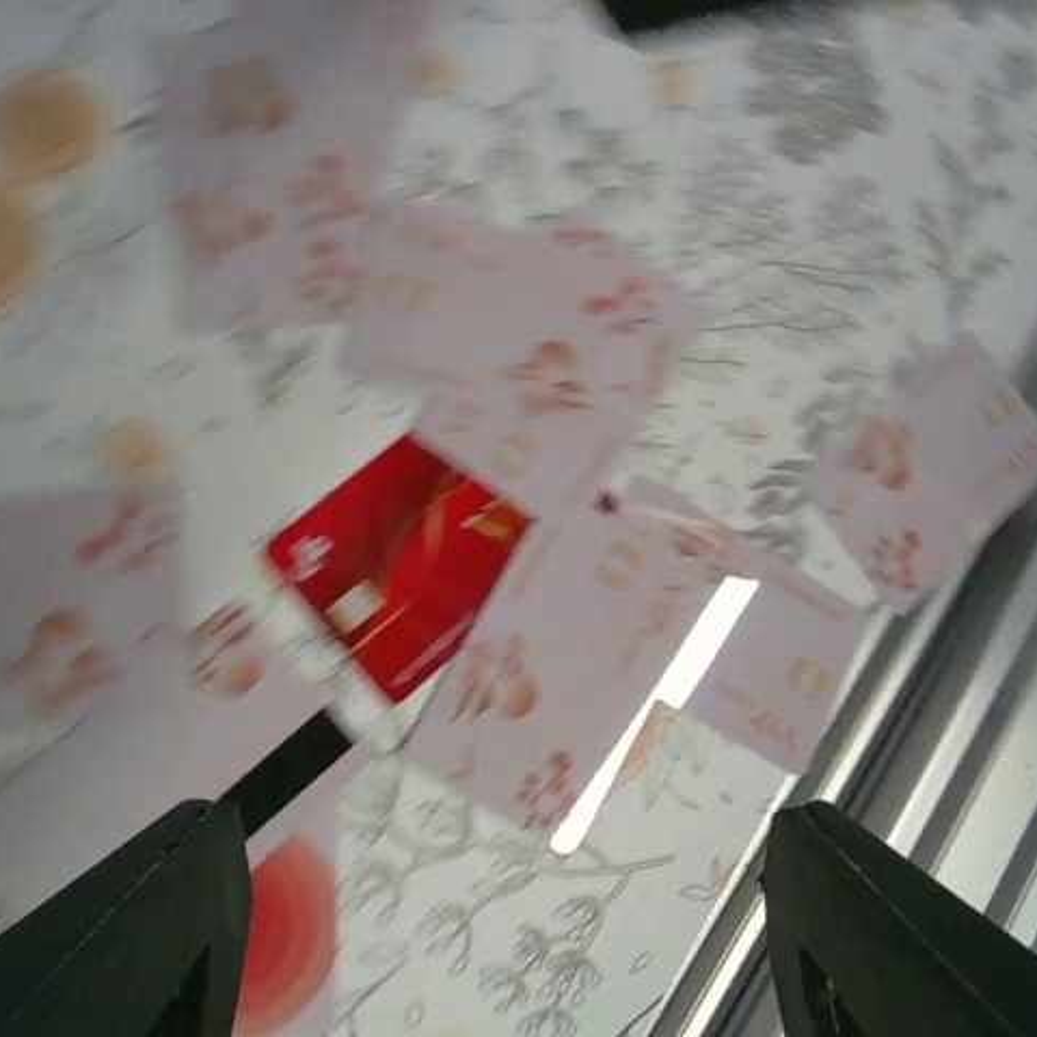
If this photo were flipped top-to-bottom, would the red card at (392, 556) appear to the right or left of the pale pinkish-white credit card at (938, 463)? left
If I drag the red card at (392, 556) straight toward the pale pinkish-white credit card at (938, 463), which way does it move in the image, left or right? right
